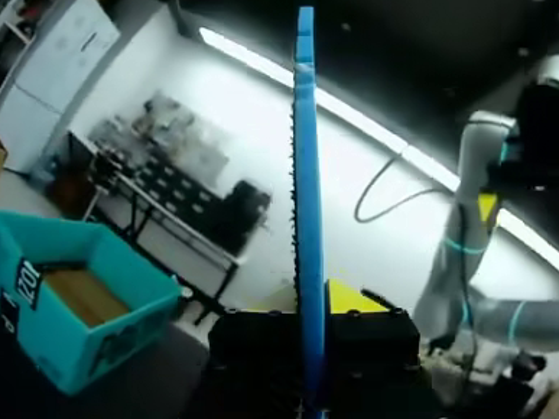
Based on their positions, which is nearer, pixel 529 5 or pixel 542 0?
pixel 542 0

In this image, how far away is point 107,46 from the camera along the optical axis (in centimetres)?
254.5

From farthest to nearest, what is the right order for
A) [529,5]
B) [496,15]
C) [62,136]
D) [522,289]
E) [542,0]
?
[522,289] > [62,136] > [496,15] > [529,5] > [542,0]

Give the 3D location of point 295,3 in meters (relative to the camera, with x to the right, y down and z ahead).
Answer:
(0.113, -2.145, 2.679)

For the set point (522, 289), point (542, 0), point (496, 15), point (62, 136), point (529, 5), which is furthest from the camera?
point (522, 289)

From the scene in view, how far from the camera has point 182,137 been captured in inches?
127.38

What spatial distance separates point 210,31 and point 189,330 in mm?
2962

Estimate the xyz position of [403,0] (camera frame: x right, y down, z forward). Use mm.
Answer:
(1000, -1713, 1935)

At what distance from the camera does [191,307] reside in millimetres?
2951

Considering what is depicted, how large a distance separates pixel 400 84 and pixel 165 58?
2906 millimetres

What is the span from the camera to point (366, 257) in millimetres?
3091

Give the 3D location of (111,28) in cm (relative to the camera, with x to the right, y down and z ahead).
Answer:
(-184.2, -178.3, 243.3)

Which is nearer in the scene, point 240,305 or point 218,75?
point 240,305

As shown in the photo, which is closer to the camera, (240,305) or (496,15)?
(496,15)

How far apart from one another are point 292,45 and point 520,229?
11.166 ft

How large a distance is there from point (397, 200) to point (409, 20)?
187.8 cm

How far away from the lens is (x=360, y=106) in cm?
279.0

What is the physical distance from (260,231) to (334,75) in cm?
180.6

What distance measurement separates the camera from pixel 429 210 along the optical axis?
123.78 inches

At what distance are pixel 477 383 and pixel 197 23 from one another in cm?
520.0

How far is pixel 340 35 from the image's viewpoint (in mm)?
2795

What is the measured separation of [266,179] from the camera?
3.18 metres

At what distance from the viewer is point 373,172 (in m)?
3.20
